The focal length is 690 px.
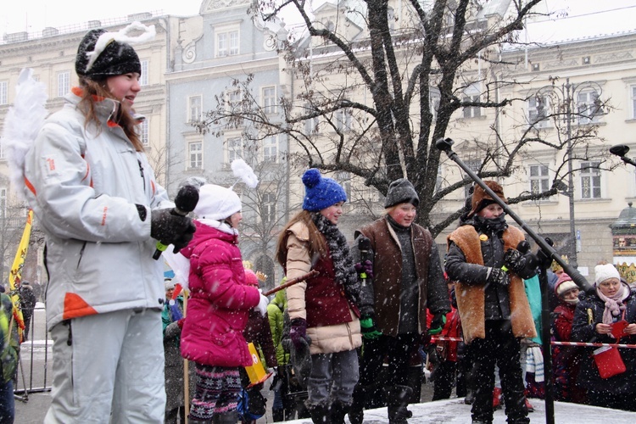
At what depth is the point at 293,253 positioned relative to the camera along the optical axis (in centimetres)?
498

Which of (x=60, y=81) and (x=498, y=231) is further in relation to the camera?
(x=60, y=81)

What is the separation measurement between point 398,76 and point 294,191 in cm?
2317

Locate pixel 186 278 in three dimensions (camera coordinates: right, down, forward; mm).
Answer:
(-875, 442, 4598)

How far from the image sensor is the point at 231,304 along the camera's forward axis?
4.27 m

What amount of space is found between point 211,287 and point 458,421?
2704 millimetres

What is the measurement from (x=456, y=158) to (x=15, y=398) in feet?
25.2

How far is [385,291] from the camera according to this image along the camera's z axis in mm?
5273

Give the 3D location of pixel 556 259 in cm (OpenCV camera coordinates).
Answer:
(144, 29, 419)

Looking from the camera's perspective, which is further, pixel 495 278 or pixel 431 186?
pixel 431 186

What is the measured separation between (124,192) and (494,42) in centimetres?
1023

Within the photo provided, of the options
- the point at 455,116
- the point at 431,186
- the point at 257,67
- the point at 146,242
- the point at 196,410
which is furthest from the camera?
the point at 257,67

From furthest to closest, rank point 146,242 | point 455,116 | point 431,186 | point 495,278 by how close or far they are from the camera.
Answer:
point 455,116 → point 431,186 → point 495,278 → point 146,242

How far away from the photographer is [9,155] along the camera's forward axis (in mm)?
2818

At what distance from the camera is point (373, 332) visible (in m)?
5.29

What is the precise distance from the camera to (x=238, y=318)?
4.44m

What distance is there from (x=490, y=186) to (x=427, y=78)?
20.7 feet

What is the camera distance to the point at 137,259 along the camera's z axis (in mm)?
2834

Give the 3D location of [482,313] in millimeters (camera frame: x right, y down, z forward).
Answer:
(1243, 764, 5223)

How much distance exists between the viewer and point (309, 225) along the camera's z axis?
5.11m

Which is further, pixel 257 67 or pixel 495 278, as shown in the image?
pixel 257 67

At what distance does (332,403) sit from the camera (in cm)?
491

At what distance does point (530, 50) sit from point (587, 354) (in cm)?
2545
